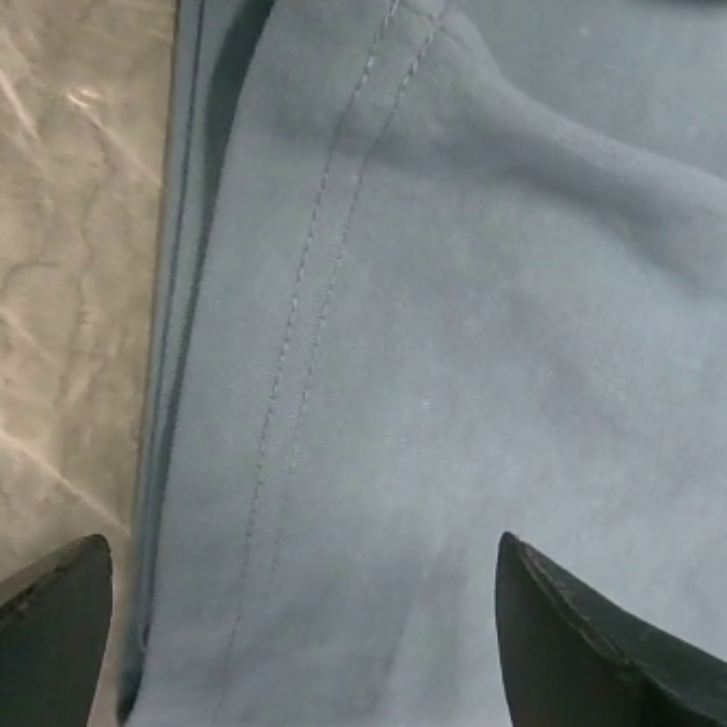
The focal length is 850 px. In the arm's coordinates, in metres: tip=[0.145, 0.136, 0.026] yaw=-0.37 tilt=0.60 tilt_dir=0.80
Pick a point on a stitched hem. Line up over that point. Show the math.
Stitched hem: at (316, 306)
Spot straight below the gripper: (275, 513)
Error right in the picture ≈ 0.008 m
Error up in the picture ≈ 0.040 m
Picture right, in the arm's axes = (cos(yaw), sin(yaw)) = (cos(-0.37), sin(-0.37)) = (0.932, -0.362)
Picture up, in the arm's axes = (-sin(yaw), cos(yaw)) = (0.362, 0.932)
Move = error right · picture right + error up · picture up = 0.008 · (0.932, -0.362) + 0.040 · (0.362, 0.932) = (0.022, 0.034) m
Goal = tip + move = (0.145, 0.136) + (0.022, 0.034) = (0.167, 0.170) m
Length of the move = √(0.022² + 0.034²) = 0.040 m
Already lined up (within 0.02 m)? 0.040 ≥ 0.02, so no
